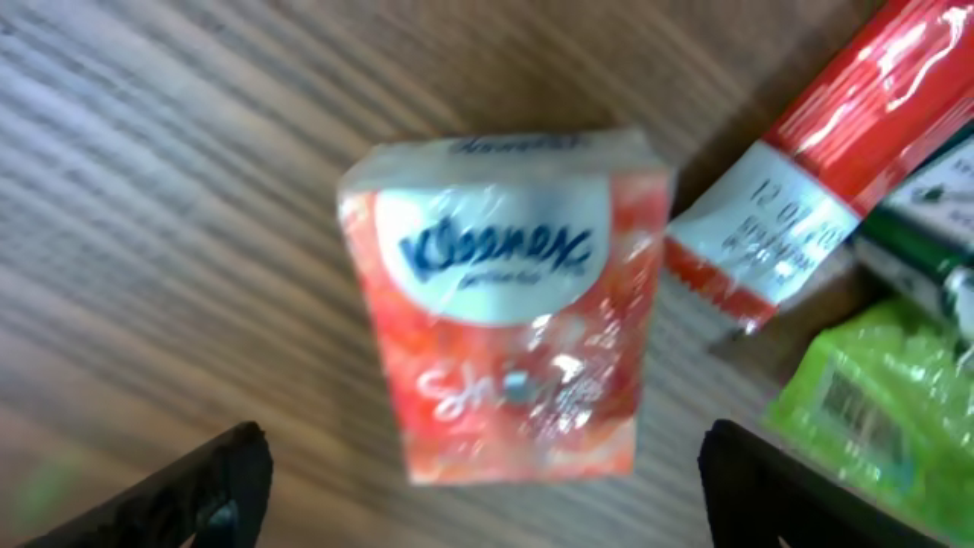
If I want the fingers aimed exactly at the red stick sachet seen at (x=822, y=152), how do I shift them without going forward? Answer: right by 2.5 in, up by 2.1 in
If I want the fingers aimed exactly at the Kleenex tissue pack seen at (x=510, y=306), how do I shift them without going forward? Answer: right by 0.2 in, up by 1.2 in
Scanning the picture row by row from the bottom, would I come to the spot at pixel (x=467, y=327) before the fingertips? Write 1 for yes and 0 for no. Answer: 0
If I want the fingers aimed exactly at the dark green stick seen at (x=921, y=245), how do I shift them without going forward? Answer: right by 3.3 in, up by 1.4 in
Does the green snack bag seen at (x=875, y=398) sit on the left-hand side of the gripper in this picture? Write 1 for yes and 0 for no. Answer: 0
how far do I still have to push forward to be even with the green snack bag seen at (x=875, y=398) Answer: approximately 0.9 in
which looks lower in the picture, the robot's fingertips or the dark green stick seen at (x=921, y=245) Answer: the robot's fingertips
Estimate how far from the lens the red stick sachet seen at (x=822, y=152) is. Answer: approximately 3.6 in
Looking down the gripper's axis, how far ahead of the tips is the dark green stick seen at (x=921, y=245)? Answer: approximately 0.6 in
